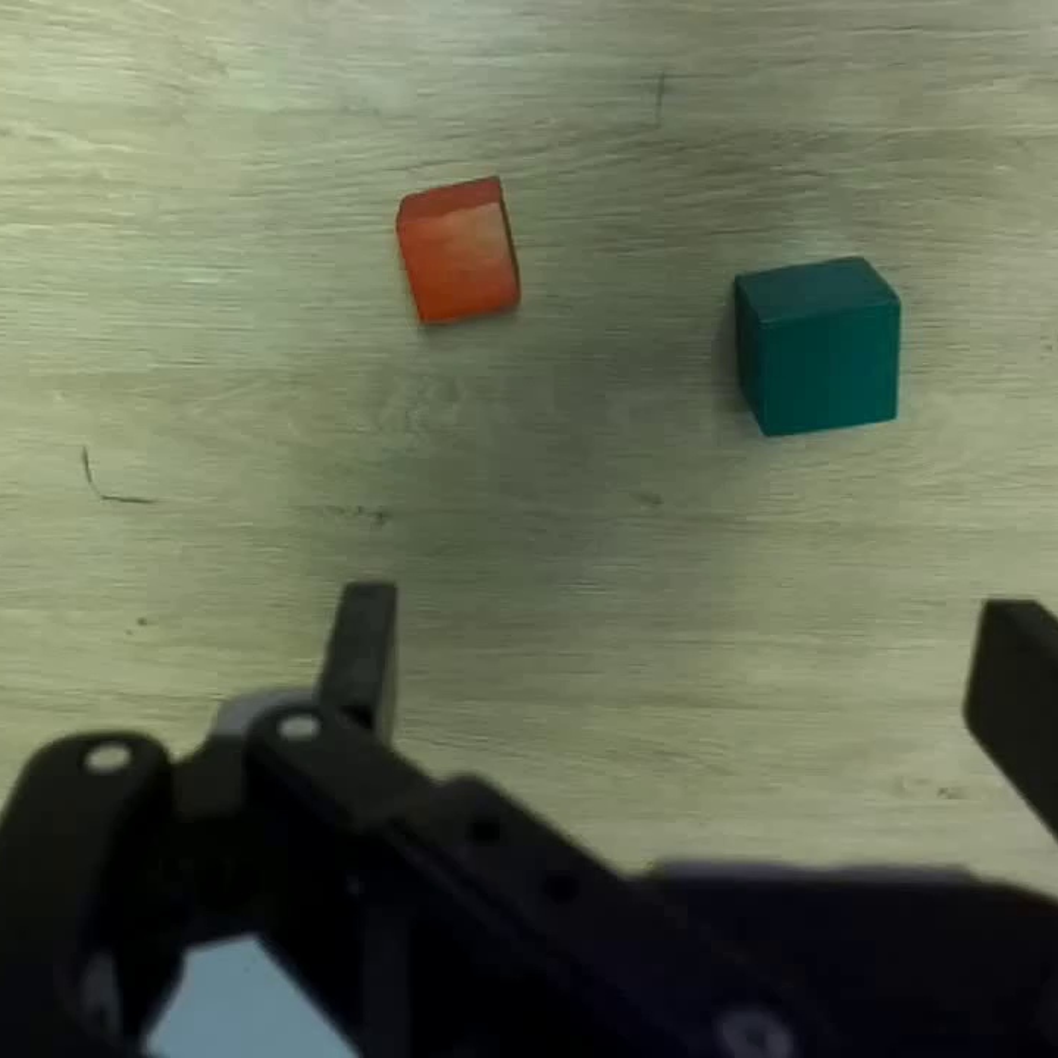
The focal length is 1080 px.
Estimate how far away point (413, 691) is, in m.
0.543
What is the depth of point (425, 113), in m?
0.394
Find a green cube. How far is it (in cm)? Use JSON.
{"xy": [820, 351], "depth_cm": 38.9}
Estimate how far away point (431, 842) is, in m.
0.093
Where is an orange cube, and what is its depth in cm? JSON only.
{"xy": [460, 254], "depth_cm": 40.3}
